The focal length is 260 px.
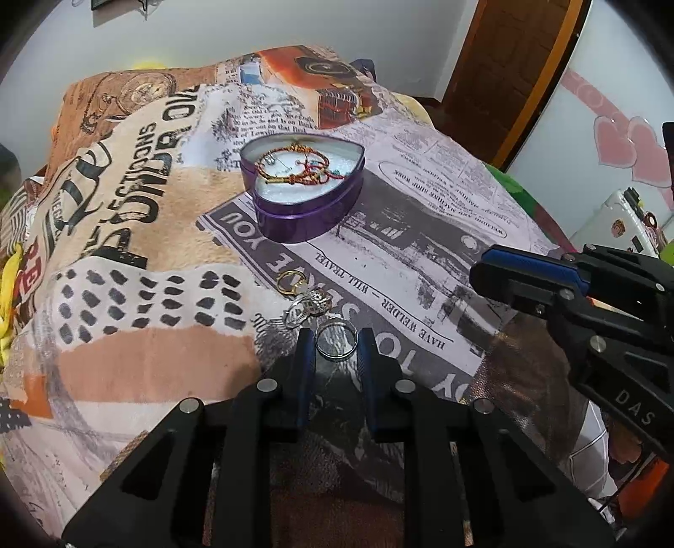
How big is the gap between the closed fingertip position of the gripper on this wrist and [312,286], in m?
0.038

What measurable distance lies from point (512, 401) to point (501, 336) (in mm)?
43

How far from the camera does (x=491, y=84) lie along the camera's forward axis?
1.209 metres

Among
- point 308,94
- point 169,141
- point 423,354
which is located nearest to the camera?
point 423,354

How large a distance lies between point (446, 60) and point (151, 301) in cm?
229.9

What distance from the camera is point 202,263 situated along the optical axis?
0.143m

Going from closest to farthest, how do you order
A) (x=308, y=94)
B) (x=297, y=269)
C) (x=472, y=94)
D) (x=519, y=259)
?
(x=519, y=259), (x=297, y=269), (x=308, y=94), (x=472, y=94)

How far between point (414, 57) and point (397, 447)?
2065mm

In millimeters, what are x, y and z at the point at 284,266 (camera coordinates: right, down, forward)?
(-33, -4, 161)

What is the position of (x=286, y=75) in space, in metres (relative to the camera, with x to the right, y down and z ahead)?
(-0.113, -0.431, 0.442)

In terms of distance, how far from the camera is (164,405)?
75 mm

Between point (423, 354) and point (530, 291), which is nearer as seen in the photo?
point (530, 291)

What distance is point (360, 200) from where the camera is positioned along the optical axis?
20.2 centimetres

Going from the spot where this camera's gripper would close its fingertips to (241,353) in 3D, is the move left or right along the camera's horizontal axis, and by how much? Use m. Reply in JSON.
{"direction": "left", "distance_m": 0.044}

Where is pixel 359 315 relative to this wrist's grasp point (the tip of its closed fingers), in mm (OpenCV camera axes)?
(12, -11, 12)

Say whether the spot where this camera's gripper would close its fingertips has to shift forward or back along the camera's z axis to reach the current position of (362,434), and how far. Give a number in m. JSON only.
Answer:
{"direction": "back", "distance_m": 0.031}

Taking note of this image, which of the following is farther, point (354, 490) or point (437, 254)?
point (437, 254)

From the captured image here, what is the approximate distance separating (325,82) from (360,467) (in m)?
0.602

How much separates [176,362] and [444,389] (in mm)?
128

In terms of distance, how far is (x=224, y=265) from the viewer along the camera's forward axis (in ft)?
0.479

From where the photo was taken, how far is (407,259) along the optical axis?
6.49 inches

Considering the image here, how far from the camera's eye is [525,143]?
822 millimetres

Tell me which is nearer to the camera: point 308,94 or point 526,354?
point 526,354

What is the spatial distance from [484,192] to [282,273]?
22.6 centimetres

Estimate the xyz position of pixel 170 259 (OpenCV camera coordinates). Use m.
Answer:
(-0.105, -0.008, 0.139)

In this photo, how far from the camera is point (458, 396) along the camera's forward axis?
0.367 ft

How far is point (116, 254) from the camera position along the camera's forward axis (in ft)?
0.362
